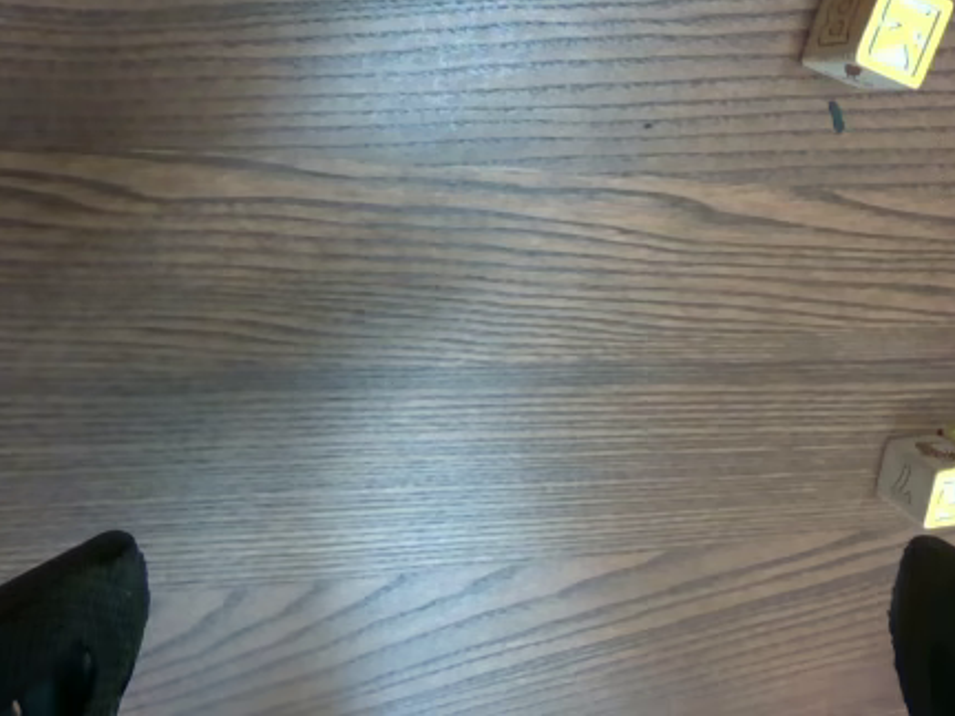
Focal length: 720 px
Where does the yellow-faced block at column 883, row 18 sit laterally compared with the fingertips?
right: 12.3 cm
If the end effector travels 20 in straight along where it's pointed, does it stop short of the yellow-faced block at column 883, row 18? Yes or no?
no
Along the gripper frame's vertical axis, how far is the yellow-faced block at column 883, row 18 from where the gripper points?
up: 5.8 cm
